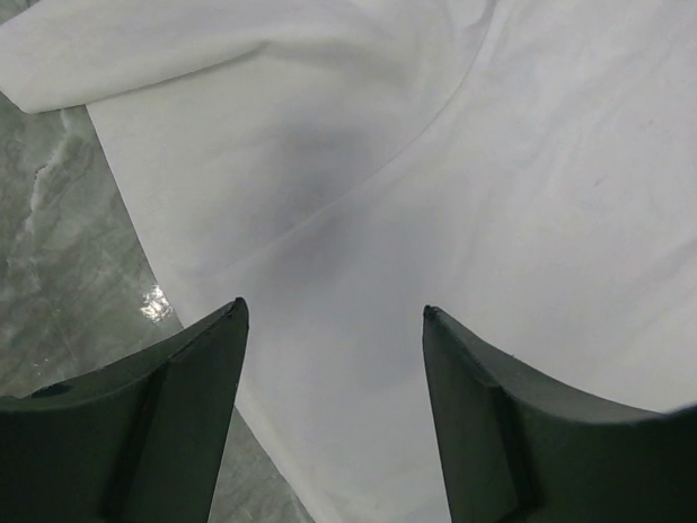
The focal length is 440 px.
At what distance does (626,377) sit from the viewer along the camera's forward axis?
278 mm

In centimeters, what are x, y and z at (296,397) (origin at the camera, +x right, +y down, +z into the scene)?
(-2.9, 7.5, 24.3)

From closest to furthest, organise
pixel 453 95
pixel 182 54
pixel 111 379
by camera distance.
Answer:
pixel 111 379 < pixel 182 54 < pixel 453 95

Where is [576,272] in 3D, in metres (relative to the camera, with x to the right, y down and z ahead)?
(0.137, 0.006, 0.262)

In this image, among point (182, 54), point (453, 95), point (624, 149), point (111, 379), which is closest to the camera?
point (111, 379)

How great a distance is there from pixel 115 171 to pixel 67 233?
0.038 metres

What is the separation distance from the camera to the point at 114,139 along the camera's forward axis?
8.32 inches

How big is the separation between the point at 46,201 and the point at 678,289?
1.192ft

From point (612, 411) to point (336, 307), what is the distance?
0.179 m

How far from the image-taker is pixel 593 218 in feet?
0.851

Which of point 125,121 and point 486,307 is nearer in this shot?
point 125,121

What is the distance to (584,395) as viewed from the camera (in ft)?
0.260

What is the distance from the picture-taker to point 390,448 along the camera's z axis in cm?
25.7

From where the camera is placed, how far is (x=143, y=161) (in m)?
0.215

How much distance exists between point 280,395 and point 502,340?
0.132 meters

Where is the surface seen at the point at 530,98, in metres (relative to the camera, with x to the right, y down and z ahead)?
(0.101, -0.091, 0.243)

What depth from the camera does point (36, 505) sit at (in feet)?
0.187

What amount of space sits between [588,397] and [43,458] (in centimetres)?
8.4

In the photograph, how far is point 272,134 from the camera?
22.3 centimetres

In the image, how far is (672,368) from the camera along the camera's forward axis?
0.284 meters

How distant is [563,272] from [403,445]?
14.0cm

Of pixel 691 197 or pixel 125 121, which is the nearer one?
pixel 125 121
